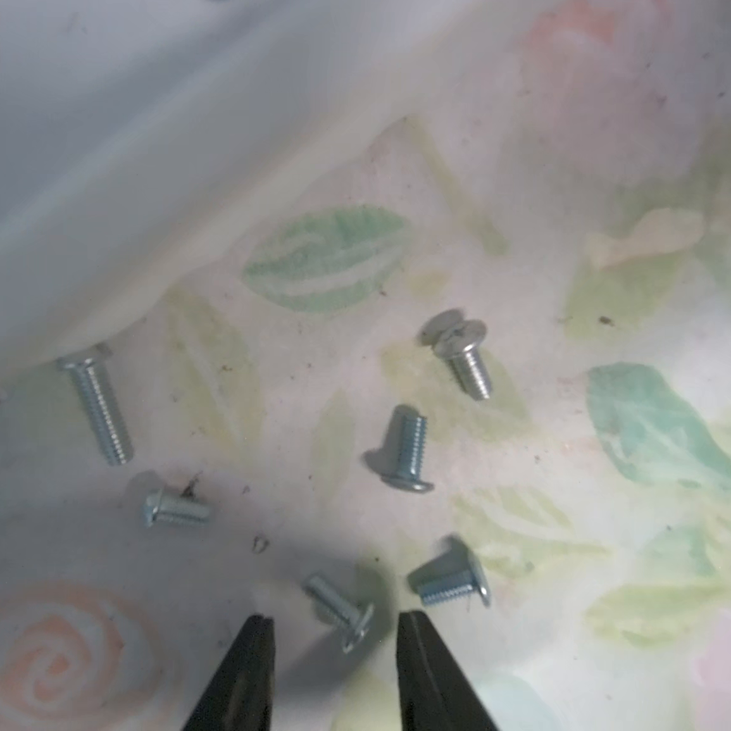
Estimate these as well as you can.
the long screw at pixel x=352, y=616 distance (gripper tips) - 8 mm
